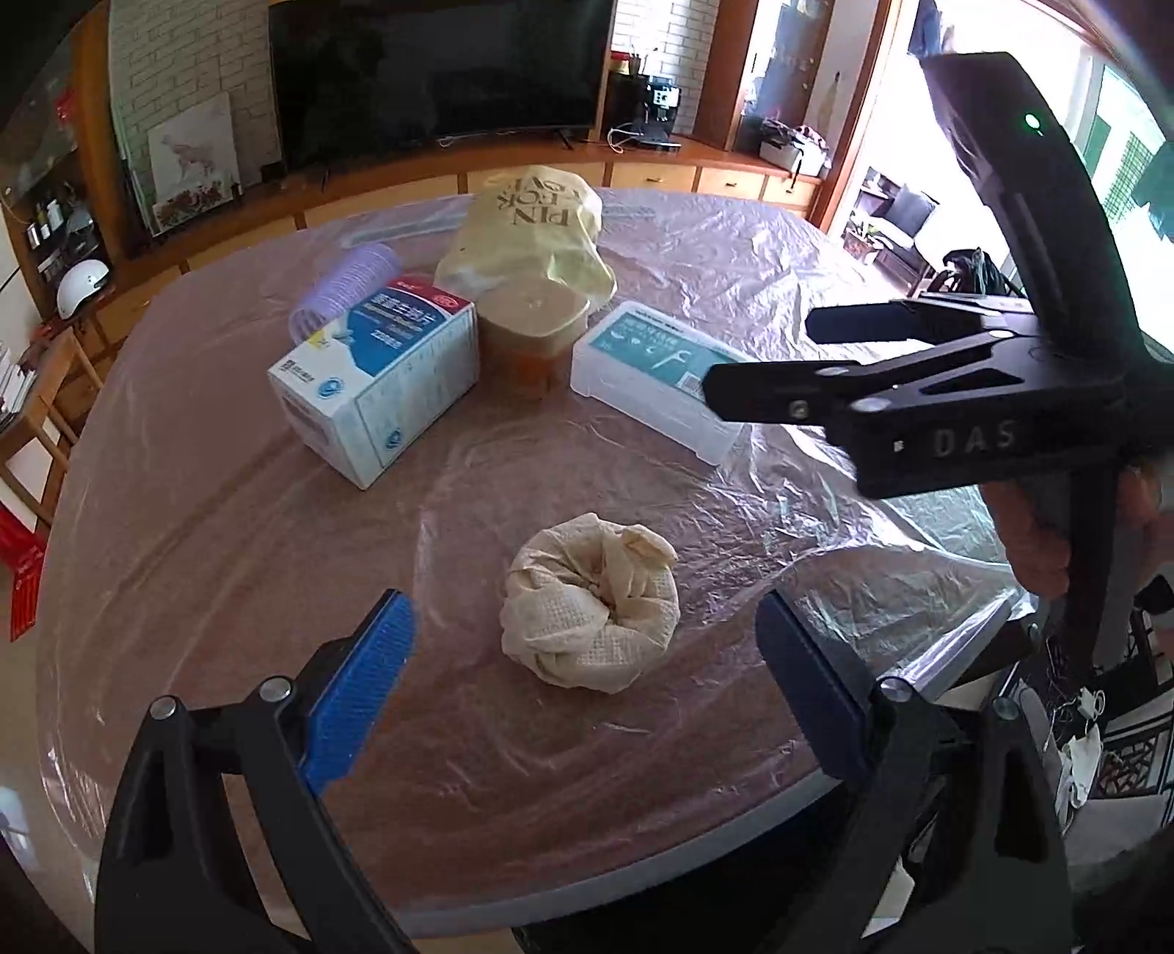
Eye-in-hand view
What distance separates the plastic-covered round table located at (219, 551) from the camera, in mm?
135
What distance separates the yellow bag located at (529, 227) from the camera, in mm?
207
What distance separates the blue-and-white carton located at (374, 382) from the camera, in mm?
137
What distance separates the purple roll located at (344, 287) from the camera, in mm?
188
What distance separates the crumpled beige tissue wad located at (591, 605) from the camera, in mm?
120
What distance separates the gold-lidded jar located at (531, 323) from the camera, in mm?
173
